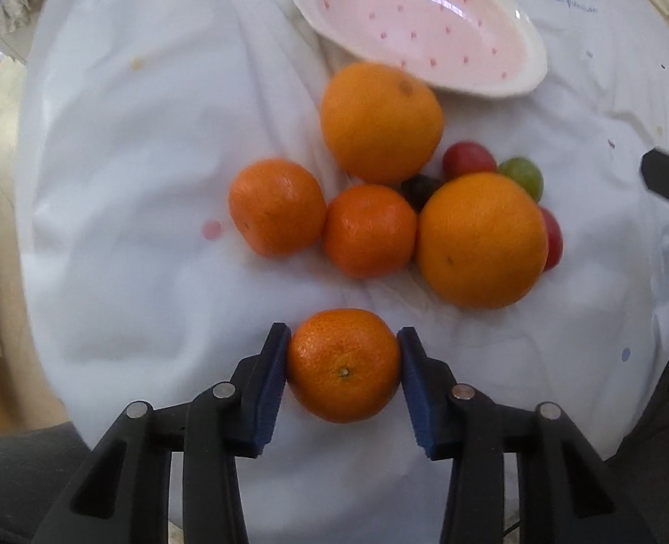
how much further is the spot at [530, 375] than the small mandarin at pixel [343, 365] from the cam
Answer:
roughly 4.2 centimetres
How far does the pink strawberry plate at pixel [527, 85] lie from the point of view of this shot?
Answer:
roughly 14.7 centimetres
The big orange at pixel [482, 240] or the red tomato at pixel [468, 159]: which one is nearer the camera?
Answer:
the big orange
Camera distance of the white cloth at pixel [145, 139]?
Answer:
roughly 13.6 centimetres
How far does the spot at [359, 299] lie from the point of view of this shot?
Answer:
roughly 14.8 centimetres
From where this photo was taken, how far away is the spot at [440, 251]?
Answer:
roughly 12.7 centimetres
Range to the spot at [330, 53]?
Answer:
roughly 16.0 centimetres
